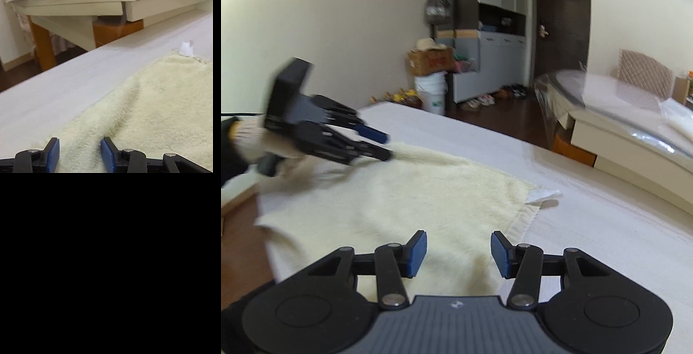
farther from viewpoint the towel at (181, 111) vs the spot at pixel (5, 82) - The spot at pixel (5, 82)
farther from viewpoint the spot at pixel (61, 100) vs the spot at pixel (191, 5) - The spot at pixel (191, 5)
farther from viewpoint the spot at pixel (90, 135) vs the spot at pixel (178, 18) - The spot at pixel (178, 18)
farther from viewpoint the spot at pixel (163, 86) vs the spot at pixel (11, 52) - The spot at pixel (11, 52)
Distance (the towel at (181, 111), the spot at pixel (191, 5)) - 433 mm
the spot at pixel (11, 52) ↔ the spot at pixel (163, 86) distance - 1771 mm
